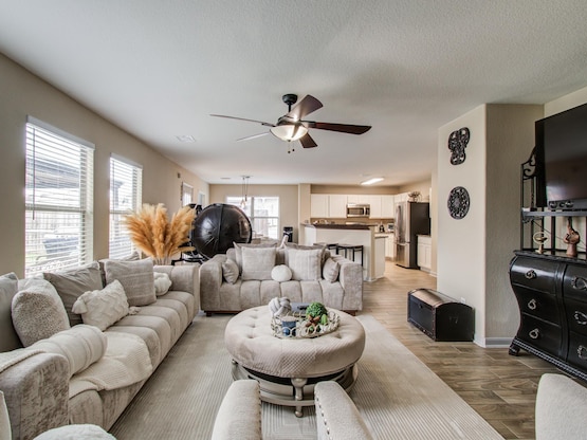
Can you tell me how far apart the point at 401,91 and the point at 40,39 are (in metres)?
2.75

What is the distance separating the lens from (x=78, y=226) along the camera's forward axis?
2818 mm

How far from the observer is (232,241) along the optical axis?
177 inches

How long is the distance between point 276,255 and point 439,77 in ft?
9.11

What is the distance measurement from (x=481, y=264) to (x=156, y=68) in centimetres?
346

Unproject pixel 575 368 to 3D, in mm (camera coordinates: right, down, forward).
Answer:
(2079, 1099, 2180)

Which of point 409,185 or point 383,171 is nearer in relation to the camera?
point 383,171

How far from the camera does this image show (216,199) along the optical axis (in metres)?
9.31

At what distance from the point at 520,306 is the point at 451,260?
2.65ft

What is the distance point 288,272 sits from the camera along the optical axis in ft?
12.1

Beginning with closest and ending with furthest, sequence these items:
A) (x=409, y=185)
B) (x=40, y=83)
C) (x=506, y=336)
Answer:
(x=40, y=83), (x=506, y=336), (x=409, y=185)

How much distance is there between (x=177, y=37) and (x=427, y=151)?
4.20m

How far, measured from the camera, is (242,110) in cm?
294

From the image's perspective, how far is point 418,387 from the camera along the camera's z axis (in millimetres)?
2081

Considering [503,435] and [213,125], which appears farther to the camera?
[213,125]

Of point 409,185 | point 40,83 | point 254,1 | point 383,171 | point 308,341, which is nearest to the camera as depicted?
point 254,1

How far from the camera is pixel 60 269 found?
8.28ft

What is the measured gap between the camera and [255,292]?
3.53m

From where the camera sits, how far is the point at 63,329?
151 cm

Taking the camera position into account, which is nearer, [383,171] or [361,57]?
[361,57]

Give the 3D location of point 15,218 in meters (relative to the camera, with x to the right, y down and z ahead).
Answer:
(-2.13, -0.01, 2.02)

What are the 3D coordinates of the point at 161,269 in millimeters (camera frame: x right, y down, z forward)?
(-1476, 547, 3026)

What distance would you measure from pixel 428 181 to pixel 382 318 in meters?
5.28
